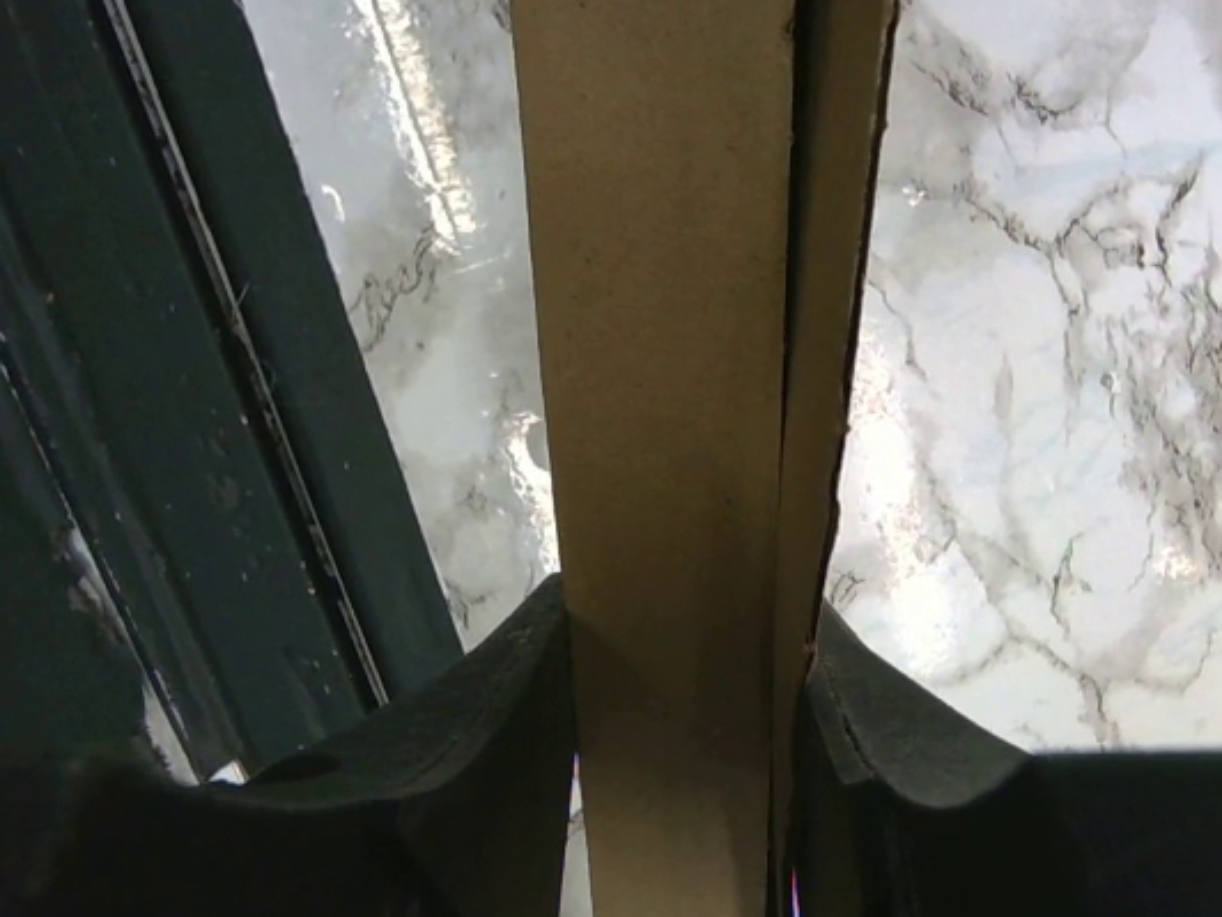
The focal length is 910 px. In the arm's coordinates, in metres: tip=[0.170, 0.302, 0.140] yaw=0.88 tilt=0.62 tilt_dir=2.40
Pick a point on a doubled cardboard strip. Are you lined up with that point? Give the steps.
Doubled cardboard strip: at (653, 37)
Going straight down, the gripper lands at: (681, 592)
Offset right in the image ≈ -0.001 m
Offset up in the image ≈ 0.075 m
Image right, in the arm's axes = (cos(yaw), sin(yaw)) = (cos(0.88), sin(0.88)) = (0.637, 0.771)
Image up, in the arm's axes = (-sin(yaw), cos(yaw)) = (-0.771, 0.637)
Move = offset right * image right + offset up * image up = -0.001 * (0.637, 0.771) + 0.075 * (-0.771, 0.637) = (-0.058, 0.047) m
Goal = tip + move = (0.170, 0.302) + (-0.058, 0.047) = (0.112, 0.349) m
Distance to move = sqrt((-0.058)^2 + 0.047^2) = 0.075 m
Lined up (within 0.02 m)? 0.075 >= 0.02, so no
